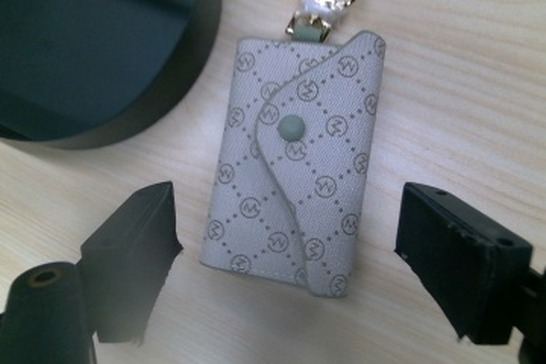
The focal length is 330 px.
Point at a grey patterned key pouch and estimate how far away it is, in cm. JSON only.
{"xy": [299, 125], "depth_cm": 12.6}
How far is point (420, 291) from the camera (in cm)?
14.5
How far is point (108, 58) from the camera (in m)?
0.17
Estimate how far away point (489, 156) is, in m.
0.14
